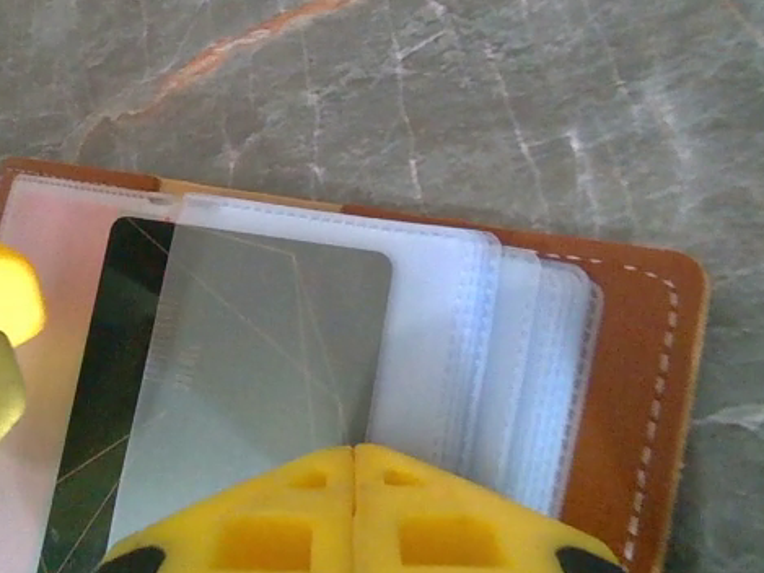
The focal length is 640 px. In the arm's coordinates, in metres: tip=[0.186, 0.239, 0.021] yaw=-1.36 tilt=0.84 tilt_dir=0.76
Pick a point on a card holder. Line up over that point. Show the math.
Card holder: at (629, 391)
Where the gripper would land: (391, 470)
Offset right in the picture ≈ 0.037 m
Offset up in the picture ≈ 0.012 m
Picture right, in the arm's axes = (cos(yaw), sin(yaw)) = (cos(-1.36), sin(-1.36)) = (0.209, -0.978)
Picture up, in the arm's axes = (-sin(yaw), cos(yaw)) = (0.978, 0.209)
Move = offset right × picture right + offset up × picture up = 0.037 × (0.209, -0.978) + 0.012 × (0.978, 0.209) = (0.019, -0.034) m
New position = tip + move = (0.186, 0.239) + (0.019, -0.034) = (0.205, 0.205) m
Length of the move = √(0.019² + (-0.034)²) = 0.039 m
Lined up to begin with (within 0.02 m)? 0.039 ≥ 0.02, so no
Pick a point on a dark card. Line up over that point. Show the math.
Dark card: at (254, 375)
Where the gripper would land: (391, 470)
Offset right in the picture ≈ -0.018 m
Offset up in the picture ≈ 0.015 m
Picture right, in the arm's axes = (cos(yaw), sin(yaw)) = (cos(-1.36), sin(-1.36)) = (0.209, -0.978)
Picture up, in the arm's axes = (-sin(yaw), cos(yaw)) = (0.978, 0.209)
Move = offset right × picture right + offset up × picture up = -0.018 × (0.209, -0.978) + 0.015 × (0.978, 0.209) = (0.011, 0.021) m
New position = tip + move = (0.186, 0.239) + (0.011, 0.021) = (0.197, 0.260) m
Length of the move = √(0.011² + 0.021²) = 0.024 m
Lined up to begin with (within 0.02 m)? 0.024 ≥ 0.02, so no
